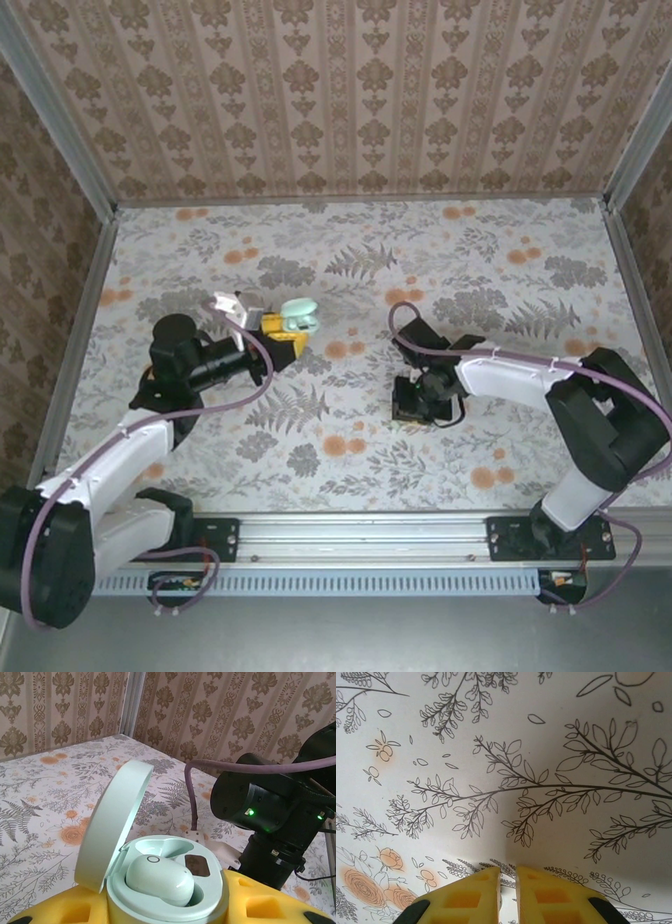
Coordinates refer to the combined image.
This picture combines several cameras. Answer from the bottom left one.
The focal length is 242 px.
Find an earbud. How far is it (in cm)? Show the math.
Position in the image: (159, 880)
Edges: (129, 866), (192, 890)
Size in pixels = √((192 - 129)² + (890 - 866)²) = 67 px
True size ≈ 2.0 cm
Distance = focal length · true size / size in pixels = 242 · 2.0 / 67 = 7.2 cm
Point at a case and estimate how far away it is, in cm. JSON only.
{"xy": [169, 913], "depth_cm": 6.2}
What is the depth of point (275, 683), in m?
0.643
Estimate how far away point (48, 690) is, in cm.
58.5
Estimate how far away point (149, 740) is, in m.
0.902
